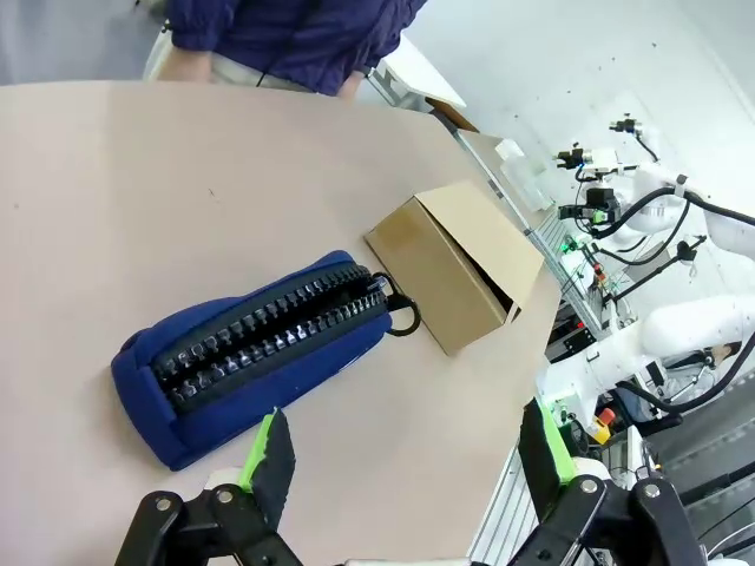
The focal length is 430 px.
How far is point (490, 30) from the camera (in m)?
2.895
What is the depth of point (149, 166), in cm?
34.0
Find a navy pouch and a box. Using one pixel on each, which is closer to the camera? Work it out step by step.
Navy pouch: at (261, 355), depth ~ 22.4 cm
Box: at (454, 265), depth ~ 47.8 cm
Depths: 22.4 < 47.8
Closer: navy pouch
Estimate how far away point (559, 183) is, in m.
3.094
